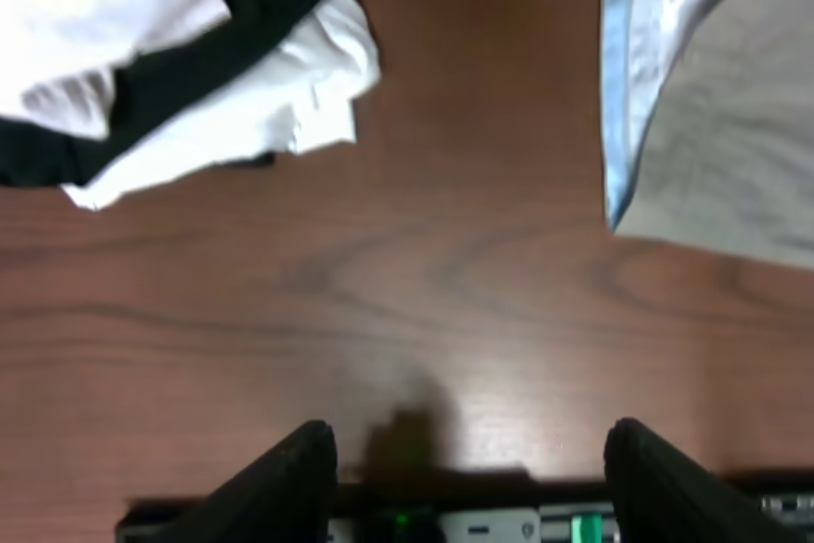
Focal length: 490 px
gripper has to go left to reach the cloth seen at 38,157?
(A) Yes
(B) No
A

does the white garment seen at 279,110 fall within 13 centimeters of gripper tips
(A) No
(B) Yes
A

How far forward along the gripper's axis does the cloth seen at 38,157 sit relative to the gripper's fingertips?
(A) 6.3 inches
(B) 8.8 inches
A

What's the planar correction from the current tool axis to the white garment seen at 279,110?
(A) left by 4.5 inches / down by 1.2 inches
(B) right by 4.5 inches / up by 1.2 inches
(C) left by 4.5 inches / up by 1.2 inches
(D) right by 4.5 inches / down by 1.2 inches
C

